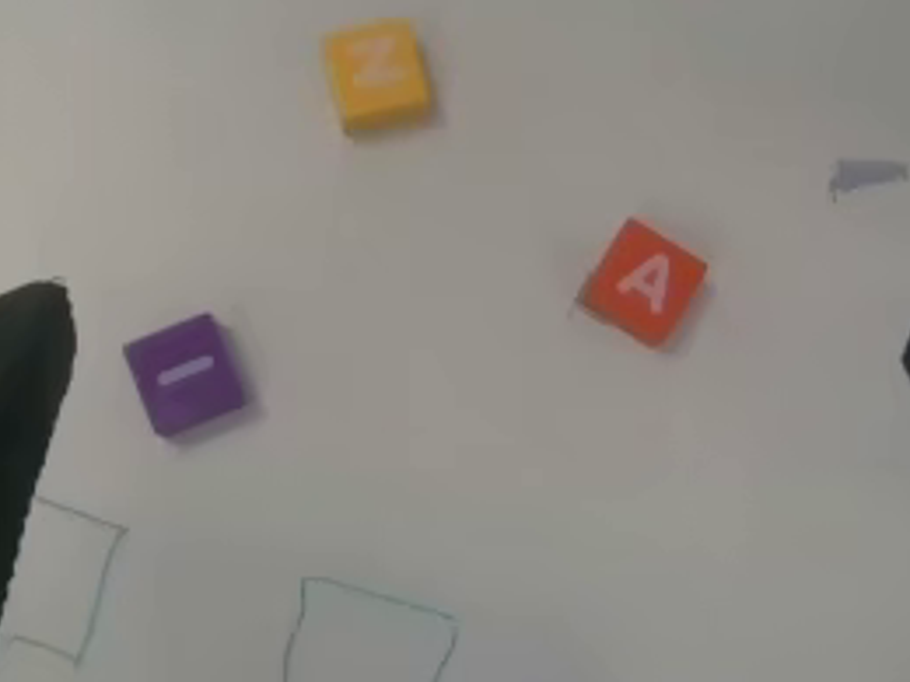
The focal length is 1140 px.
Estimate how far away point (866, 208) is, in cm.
38.3
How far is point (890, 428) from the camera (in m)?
0.373
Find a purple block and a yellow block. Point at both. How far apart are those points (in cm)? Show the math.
Purple block: pixel (180, 361), depth ≈ 35.1 cm
Yellow block: pixel (383, 89), depth ≈ 36.6 cm
Offset in the image plane ≈ 10.8 cm
Depth offset = 36.6 - 35.1 = 1.5 cm
Distance = √(offset in the image plane² + depth offset²) = √(10.8² + 1.5²) = 10.9 cm
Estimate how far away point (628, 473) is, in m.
0.367
